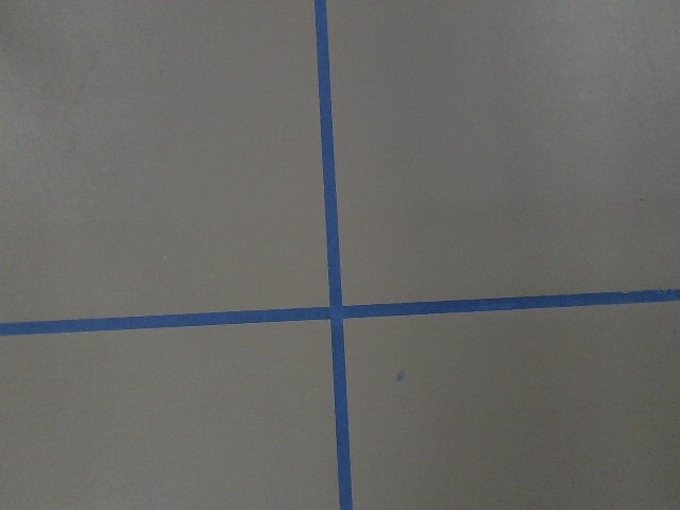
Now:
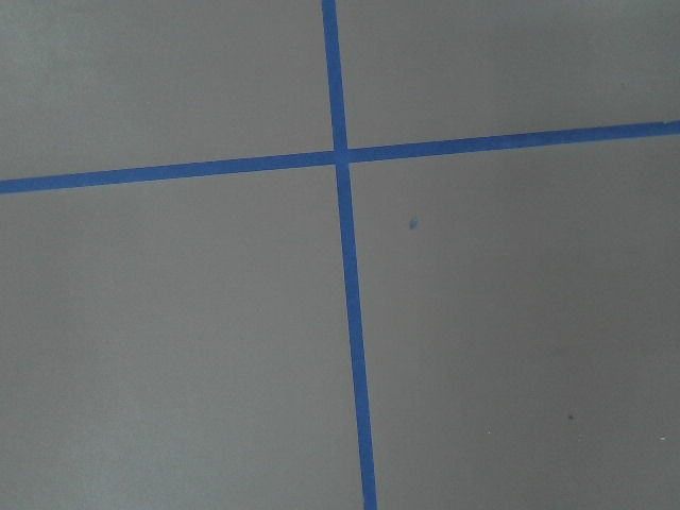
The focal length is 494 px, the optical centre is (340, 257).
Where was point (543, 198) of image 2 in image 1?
[518, 356]
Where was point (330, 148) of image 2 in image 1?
[327, 304]
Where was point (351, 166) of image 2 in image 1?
[344, 321]
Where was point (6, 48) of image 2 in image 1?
[41, 203]
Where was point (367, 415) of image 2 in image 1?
out of view
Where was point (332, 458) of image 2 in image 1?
out of view
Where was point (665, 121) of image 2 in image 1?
[625, 291]
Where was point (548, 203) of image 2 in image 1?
[523, 362]
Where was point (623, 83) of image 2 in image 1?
[586, 257]
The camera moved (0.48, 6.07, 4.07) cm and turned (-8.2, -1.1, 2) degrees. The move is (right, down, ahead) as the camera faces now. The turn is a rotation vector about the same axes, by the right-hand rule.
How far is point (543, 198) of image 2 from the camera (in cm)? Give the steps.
In image 1: (518, 356)
Lens distortion: small
Without the rotation = (518, 356) rotated by (8.2, 1.1, -2) degrees = (528, 278)
Disparity in y = 278 - 198 = 80 px
Pixels from centre = 278 - 257 = 21 px
Depth = (focal length * move down - pixels from centre * move ahead) / disparity = (494 * 6.07 - 21 * 4.07) / 80 = (2998.58 - 85.47) / 80 = 2913.11 / 80 = 36.4 cm
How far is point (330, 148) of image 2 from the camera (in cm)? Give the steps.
In image 1: (327, 304)
Lens distortion: small
Without the rotation = (327, 304) rotated by (8.2, 1.1, -2) degrees = (337, 233)
Disparity in y = 233 - 148 = 85 px
Pixels from centre = 233 - 257 = -24 px
Depth = (focal length * move down - pixels from centre * move ahead) / disparity = (494 * 6.07 - (-24) * 4.07) / 85 = (2998.58 - (-97.68)) / 85 = 3096.26 / 85 = 36.4 cm
